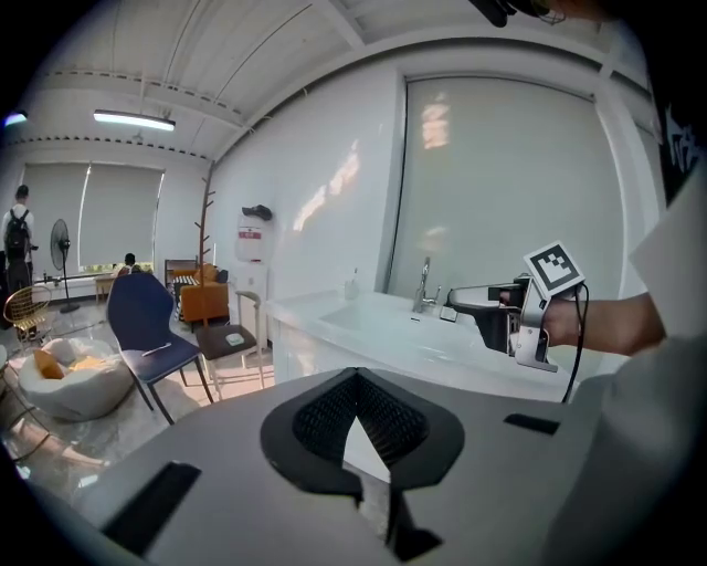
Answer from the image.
I'd like to know the distance between the surface at (292, 175) and the surface at (323, 236). Give it in m. Tell me briefly.
Answer: 0.719 meters or so.
If you stretched a string from the surface at (424, 142) straight to the surface at (492, 264), how long would it be? Give it in m. Tell me briefly.
Answer: Somewhere around 0.892 meters.
Answer this for the image: the surface at (400, 350) closer to the camera than the surface at (424, 142)? (yes/no)
Answer: Yes.
does the surface at (263, 326) sit further than 3.7 meters away from the lens
(yes/no)
Answer: No.
Which of the surface at (292, 175) and the surface at (492, 264) is at the greater distance from the camera? Tell me briefly.
Answer: the surface at (292, 175)
